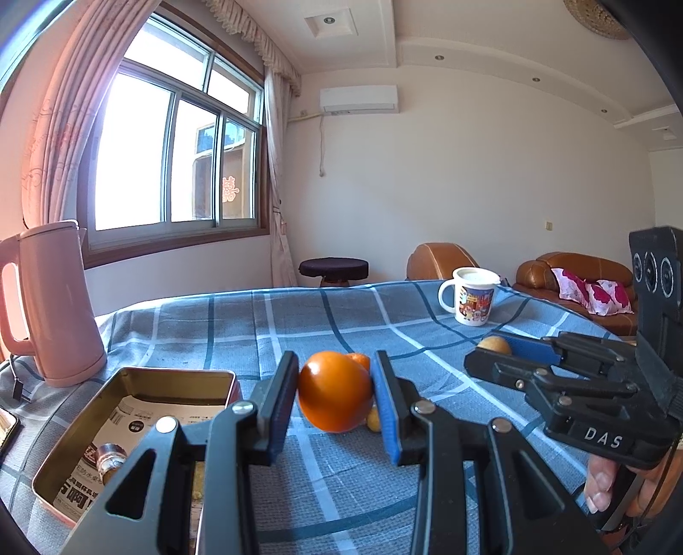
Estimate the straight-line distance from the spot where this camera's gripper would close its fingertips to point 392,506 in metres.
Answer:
0.127

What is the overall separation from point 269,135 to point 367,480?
2531mm

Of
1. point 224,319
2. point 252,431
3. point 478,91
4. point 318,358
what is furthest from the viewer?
point 478,91

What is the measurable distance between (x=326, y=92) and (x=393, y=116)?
73.6 centimetres

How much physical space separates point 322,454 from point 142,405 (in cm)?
20.9

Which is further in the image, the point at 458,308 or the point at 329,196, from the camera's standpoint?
the point at 329,196

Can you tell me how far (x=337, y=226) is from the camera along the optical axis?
256.6 centimetres

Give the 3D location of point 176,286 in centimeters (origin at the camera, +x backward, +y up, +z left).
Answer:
(-130.8, 3.2, 90.3)

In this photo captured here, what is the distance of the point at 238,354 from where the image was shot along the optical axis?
1.179 feet

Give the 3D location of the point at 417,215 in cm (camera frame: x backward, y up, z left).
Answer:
(-237.5, 74.8, -81.4)

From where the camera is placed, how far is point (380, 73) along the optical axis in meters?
2.046

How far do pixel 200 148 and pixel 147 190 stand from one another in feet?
1.959

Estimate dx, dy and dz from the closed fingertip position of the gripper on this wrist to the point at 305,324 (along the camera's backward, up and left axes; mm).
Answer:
(-313, -20, 49)

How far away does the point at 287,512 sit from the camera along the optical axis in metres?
0.133

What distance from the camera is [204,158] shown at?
5.053 feet

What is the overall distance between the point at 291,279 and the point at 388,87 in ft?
7.332

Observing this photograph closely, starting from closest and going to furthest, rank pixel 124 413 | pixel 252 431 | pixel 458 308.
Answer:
1. pixel 252 431
2. pixel 124 413
3. pixel 458 308

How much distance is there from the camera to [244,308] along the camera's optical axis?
438mm

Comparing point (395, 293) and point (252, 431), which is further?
point (395, 293)

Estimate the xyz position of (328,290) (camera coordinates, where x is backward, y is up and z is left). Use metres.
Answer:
(-0.501, 0.004, 0.011)

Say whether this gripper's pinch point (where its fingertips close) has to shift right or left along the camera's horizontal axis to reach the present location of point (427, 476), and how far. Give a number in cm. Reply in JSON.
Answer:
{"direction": "right", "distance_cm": 2.4}

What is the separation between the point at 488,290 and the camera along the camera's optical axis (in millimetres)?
432

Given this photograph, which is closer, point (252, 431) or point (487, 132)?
point (252, 431)

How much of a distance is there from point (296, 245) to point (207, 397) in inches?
99.45

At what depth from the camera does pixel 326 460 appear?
18.7cm

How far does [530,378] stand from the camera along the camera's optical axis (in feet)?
0.330

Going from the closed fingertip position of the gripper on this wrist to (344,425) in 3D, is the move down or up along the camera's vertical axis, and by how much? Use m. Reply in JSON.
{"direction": "down", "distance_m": 0.024}
